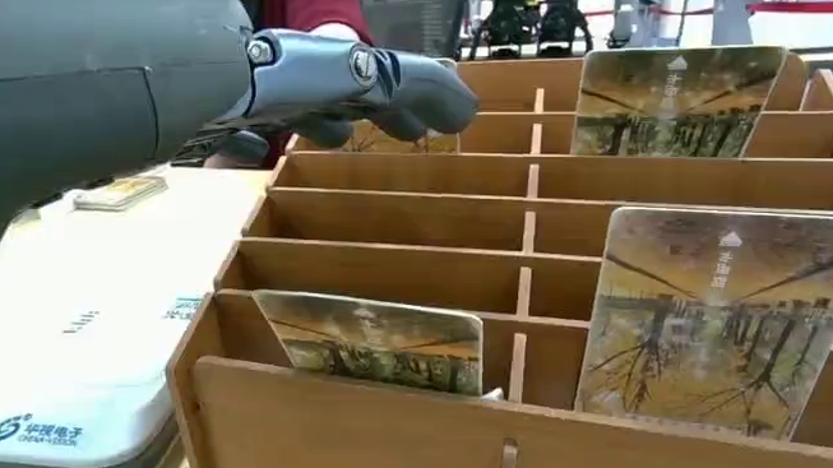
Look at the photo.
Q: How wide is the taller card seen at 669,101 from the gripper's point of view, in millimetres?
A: 35 millimetres
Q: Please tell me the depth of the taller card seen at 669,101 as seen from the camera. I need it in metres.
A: 0.17 metres
